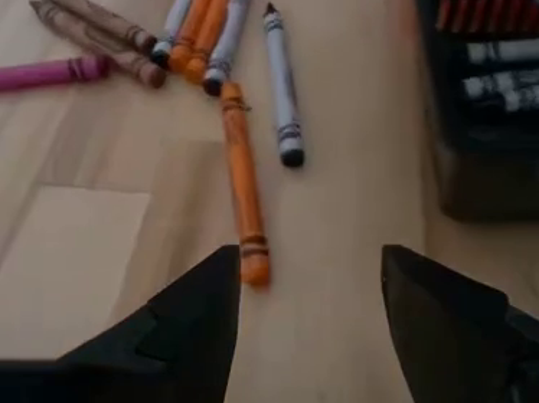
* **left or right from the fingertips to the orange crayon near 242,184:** left
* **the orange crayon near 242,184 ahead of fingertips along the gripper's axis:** 2.0 in
